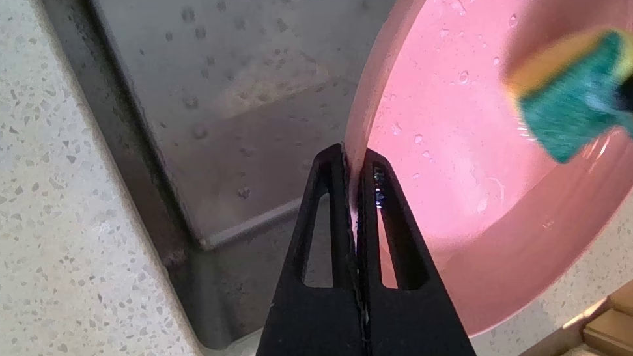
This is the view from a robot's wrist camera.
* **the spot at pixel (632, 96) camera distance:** 6.6 inches.
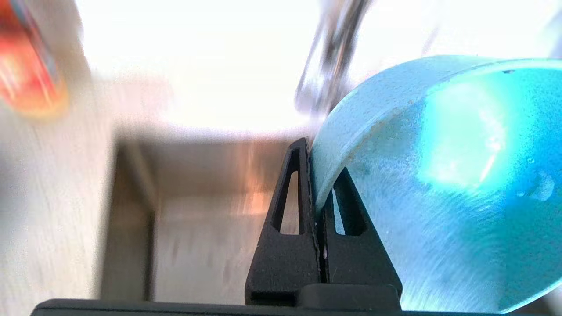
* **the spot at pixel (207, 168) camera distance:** 17.0 inches.
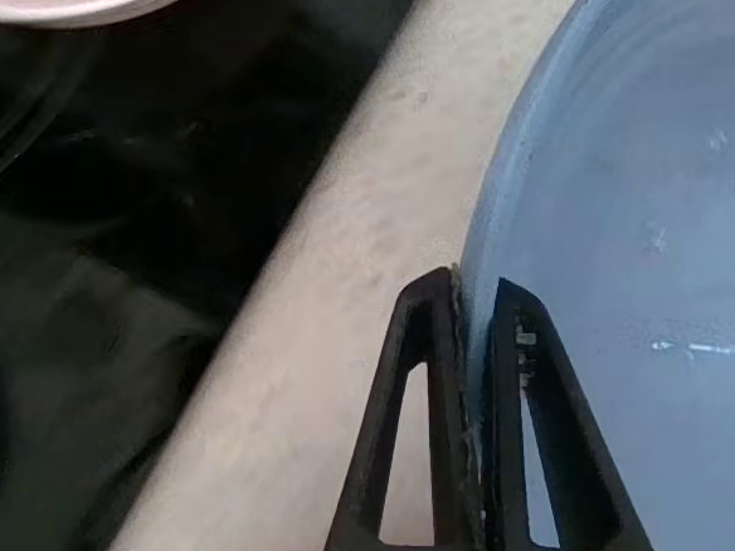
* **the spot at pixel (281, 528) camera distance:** 8.3 inches.
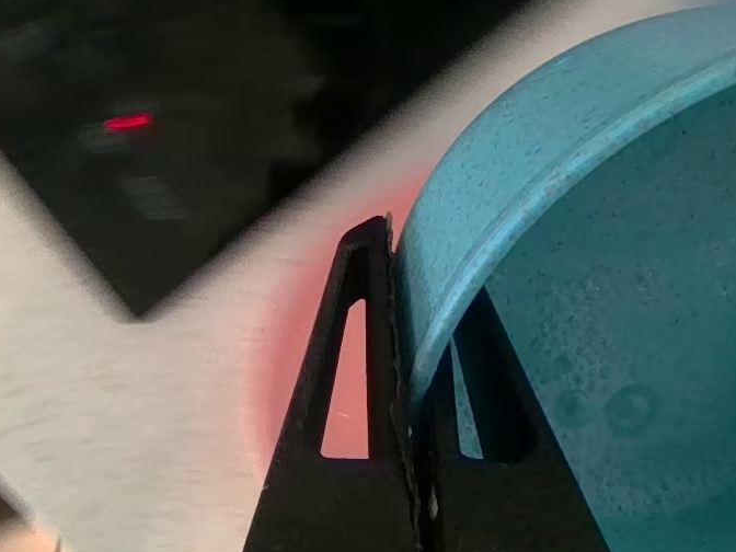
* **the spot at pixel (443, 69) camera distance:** 11.4 inches.
